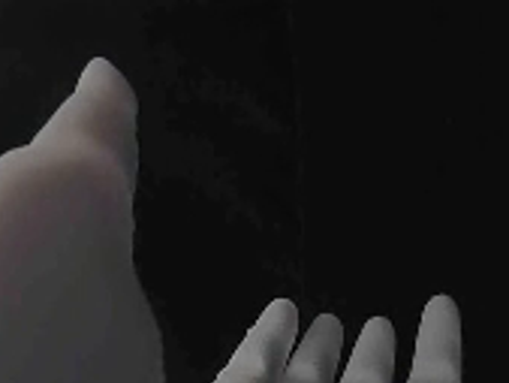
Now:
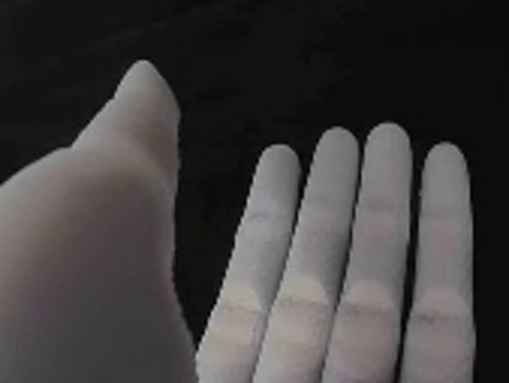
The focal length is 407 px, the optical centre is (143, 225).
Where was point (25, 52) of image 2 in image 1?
out of view
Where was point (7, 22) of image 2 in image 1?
out of view
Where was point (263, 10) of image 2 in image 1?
out of view
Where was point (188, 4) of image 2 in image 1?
out of view
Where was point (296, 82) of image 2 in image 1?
out of view
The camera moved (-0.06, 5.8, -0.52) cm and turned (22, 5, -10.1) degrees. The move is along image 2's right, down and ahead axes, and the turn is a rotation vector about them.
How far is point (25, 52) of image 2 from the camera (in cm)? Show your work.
Match in image 1: out of view, so can't triangulate
Depth: about 106.7 cm
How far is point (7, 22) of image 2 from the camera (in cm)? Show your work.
Match in image 1: out of view, so can't triangulate
Depth: about 118.1 cm
